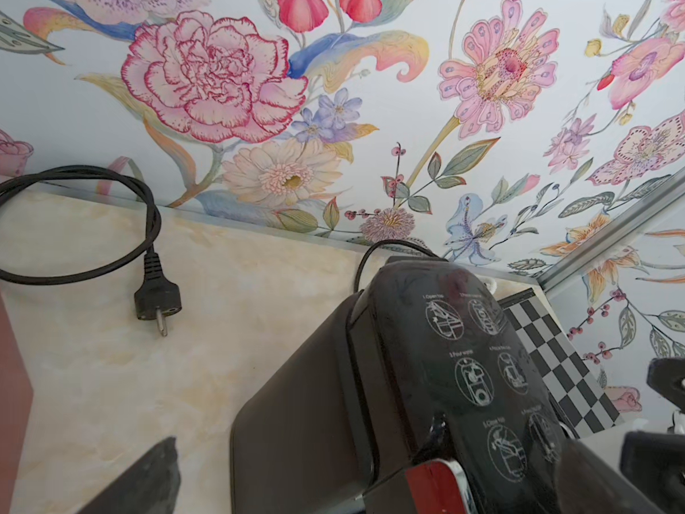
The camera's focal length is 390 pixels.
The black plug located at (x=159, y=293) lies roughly 0.310 m from the fingertips.
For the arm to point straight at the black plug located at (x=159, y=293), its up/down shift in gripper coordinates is 0.102 m down.
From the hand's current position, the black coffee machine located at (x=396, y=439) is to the right.
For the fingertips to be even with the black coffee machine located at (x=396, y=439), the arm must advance 0.059 m.
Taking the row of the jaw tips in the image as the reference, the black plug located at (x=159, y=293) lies above it.
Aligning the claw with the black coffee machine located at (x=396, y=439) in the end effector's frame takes 0.012 m to the right and 0.068 m down.
